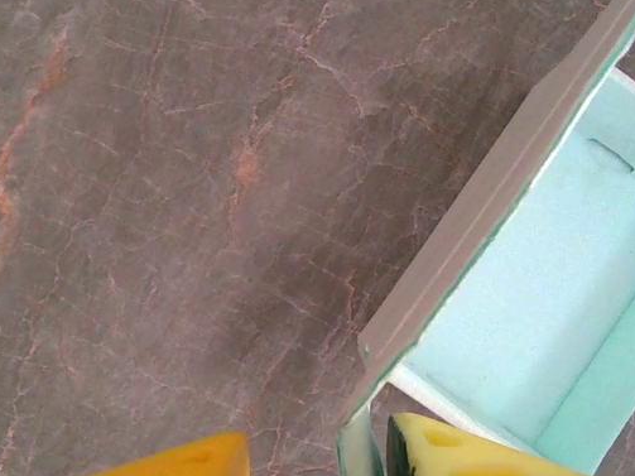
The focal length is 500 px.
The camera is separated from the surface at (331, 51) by 24.1 centimetres.
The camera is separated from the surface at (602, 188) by 24.5 centimetres.
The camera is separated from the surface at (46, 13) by 23.2 centimetres.
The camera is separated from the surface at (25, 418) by 22.3 centimetres.
